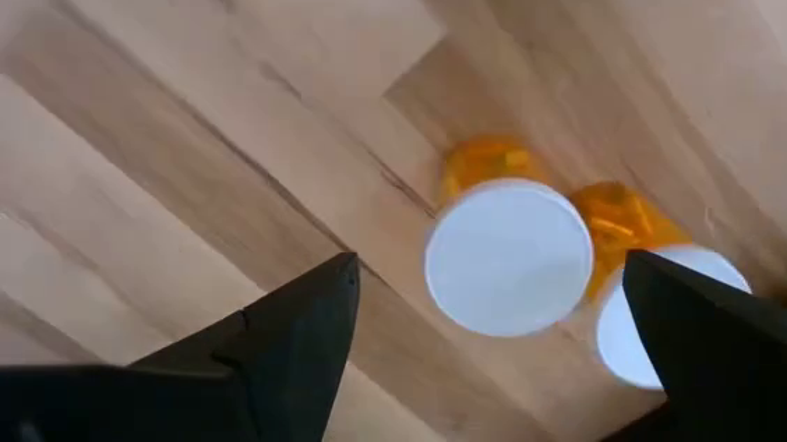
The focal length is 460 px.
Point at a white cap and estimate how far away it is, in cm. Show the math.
Pixel: (510, 244)
Endpoints: (432, 296), (582, 221)
Size in pixels = √((582 - 432)² + (296 - 221)²) = 168 px
Real size ≈ 4.4 cm
Distance = focal length · real size / size in pixels = 460 · 4.4 / 168 = 12.0 cm
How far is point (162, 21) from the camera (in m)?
0.16
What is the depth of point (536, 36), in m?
0.16
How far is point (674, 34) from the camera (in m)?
0.16
